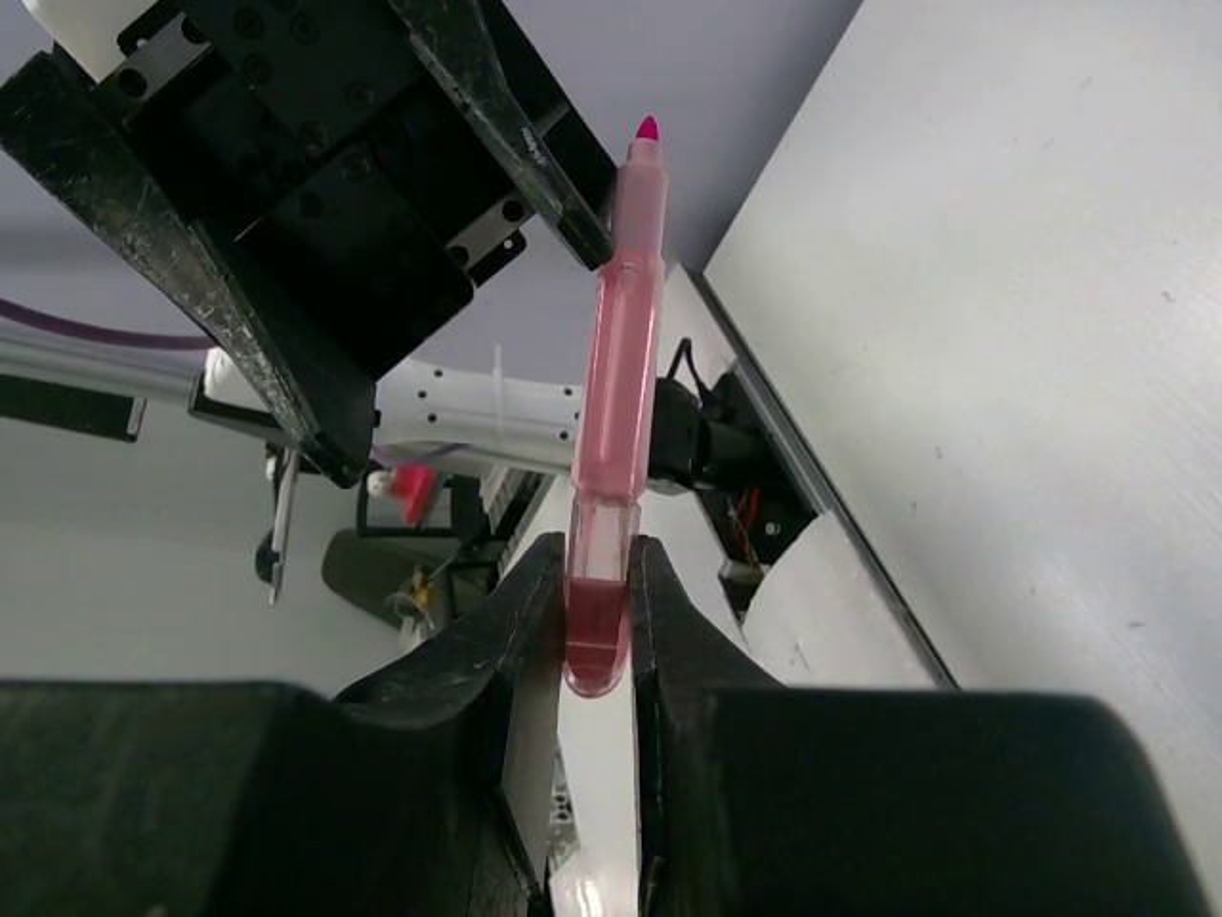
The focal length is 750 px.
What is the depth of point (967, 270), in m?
0.53
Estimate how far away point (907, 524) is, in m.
0.53
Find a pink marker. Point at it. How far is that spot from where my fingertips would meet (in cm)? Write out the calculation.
Where the fingertips would meet: at (598, 549), depth ≈ 14.9 cm
Pink marker: at (617, 415), depth ≈ 13.5 cm
Ahead = object depth - fingertip depth = 13.5 - 14.9 = -1.4 cm
Right of the fingertips ≈ 0.4 cm
Down from the fingertips ≈ -2.6 cm
Straight-line distance = sqrt(ahead^2 + right^2 + down^2) = sqrt((-1.4)^2 + 0.4^2 + (-2.6)^2) = 3.0 cm
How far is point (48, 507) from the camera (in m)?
2.46
